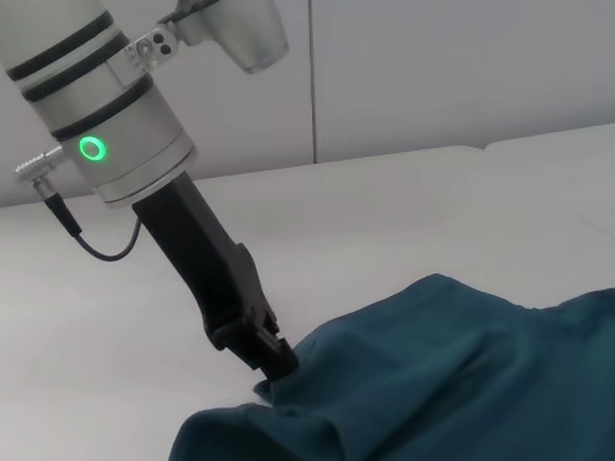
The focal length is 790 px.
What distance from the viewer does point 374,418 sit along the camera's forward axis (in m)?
0.431

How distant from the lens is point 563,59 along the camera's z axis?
0.860 m

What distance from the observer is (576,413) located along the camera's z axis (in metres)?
0.455

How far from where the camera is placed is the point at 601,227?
66.9 cm

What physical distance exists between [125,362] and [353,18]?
42.0cm

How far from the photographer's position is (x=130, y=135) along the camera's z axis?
391 mm

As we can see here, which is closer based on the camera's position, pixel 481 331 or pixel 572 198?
pixel 481 331

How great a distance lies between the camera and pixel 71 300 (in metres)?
0.602

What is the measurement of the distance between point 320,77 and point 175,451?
1.523 ft

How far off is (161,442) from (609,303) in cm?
31.1

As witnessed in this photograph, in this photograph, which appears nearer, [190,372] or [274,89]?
[190,372]

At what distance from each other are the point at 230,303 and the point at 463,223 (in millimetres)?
312

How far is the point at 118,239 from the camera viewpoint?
69.1 cm

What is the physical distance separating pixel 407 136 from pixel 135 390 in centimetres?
46.4

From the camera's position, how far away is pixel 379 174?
31.34 inches

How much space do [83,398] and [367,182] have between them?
1.238 feet

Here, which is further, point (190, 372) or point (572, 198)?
point (572, 198)

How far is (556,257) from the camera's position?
0.626 meters

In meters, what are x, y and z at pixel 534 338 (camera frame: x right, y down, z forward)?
(0.147, 0.070, 0.515)

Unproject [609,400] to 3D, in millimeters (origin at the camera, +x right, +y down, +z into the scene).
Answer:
(175, 99, 464)

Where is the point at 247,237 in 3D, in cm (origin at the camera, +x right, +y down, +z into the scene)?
(-5.2, 0.6, 68.1)
